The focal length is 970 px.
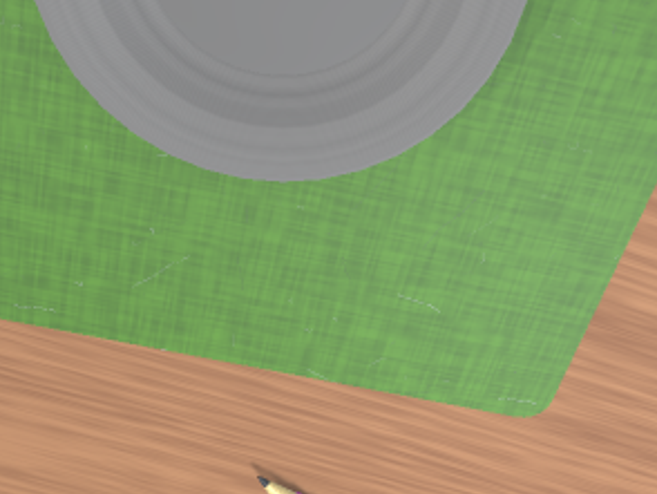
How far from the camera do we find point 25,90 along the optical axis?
0.396 m

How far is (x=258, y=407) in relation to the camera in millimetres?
492

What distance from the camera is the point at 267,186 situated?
42.0 cm

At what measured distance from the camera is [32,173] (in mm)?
418

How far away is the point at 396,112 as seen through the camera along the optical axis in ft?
1.258

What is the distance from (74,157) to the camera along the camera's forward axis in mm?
413

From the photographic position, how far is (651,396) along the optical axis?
0.485 meters

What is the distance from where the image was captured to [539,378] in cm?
47.8

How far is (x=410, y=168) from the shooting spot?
1.360ft
